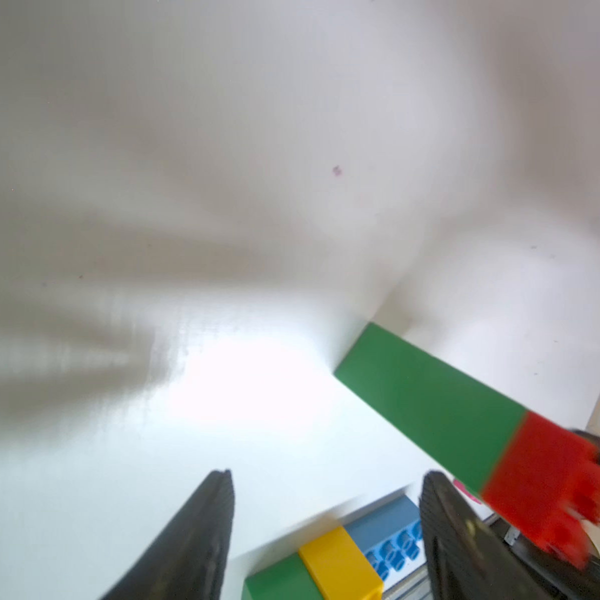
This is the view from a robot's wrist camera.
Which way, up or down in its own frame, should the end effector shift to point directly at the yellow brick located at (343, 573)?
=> Down.
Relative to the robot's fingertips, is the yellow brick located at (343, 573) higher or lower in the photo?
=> Lower.
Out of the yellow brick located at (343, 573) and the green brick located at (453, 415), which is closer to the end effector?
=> The green brick.
